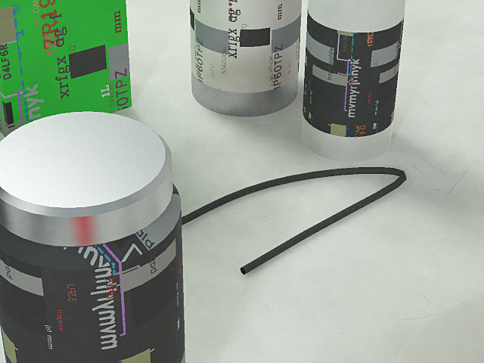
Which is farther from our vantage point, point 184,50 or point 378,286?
point 184,50

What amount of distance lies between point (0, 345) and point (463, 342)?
185 millimetres

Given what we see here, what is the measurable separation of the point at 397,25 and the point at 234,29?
0.09 metres

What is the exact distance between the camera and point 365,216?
0.51 metres

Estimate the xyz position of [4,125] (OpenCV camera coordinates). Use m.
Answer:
(-0.122, -0.029, 0.559)

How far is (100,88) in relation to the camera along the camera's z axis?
1.888ft

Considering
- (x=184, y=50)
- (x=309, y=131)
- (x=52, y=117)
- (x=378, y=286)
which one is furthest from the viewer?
(x=184, y=50)

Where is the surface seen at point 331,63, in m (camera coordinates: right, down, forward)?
(0.043, -0.057, 0.522)

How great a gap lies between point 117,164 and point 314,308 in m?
0.15

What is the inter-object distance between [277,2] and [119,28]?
83 millimetres

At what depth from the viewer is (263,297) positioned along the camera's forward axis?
0.47 metres

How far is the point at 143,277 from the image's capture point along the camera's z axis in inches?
13.41

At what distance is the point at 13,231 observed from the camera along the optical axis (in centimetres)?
33.1

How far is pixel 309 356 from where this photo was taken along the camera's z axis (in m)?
0.43

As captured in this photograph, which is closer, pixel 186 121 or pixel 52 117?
pixel 52 117

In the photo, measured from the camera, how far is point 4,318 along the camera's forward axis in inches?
14.12

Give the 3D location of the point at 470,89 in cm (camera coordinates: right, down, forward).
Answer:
(12.9, -5.2, 61.3)

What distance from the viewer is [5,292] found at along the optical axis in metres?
0.35

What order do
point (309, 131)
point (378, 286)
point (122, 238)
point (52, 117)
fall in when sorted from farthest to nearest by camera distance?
1. point (309, 131)
2. point (378, 286)
3. point (52, 117)
4. point (122, 238)

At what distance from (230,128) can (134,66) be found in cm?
8.7

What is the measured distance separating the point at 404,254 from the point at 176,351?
152mm

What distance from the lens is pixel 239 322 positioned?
452 millimetres
